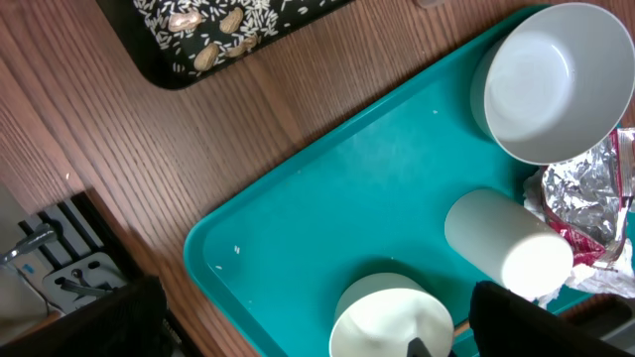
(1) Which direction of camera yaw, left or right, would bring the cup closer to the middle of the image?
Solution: Right
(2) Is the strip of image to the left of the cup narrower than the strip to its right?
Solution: No
